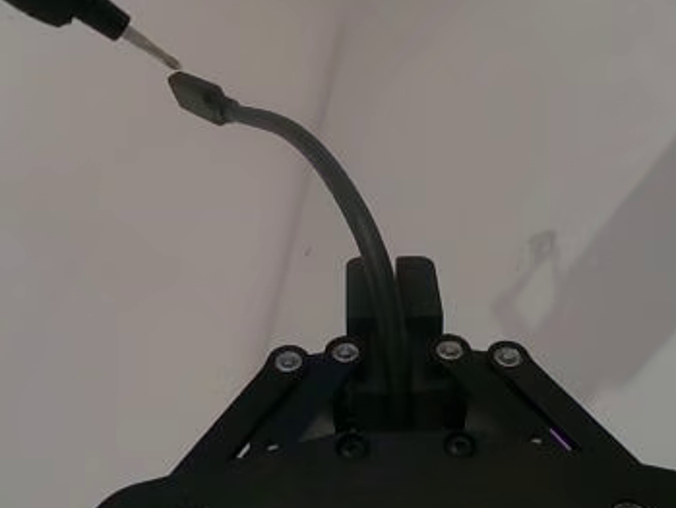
(1) Pick the farther one: the point at (609, 470) or the point at (47, 429).
Solution: point at (47, 429)
(2) Depth estimate for the point at (97, 377), please. Use inches. Digits only.
Solution: 22.7
(3) I'm wondering how far the point at (609, 470) is from the point at (498, 43). Use inches. Digits only.
Solution: 18.9
(4) Report the point-to-point distance between the point at (665, 402) and the point at (122, 192). Use inches. Digits only.
Solution: 20.1
(5) From this vantage point, how far off is the point at (498, 43) in inches? Digits only.
Solution: 21.7
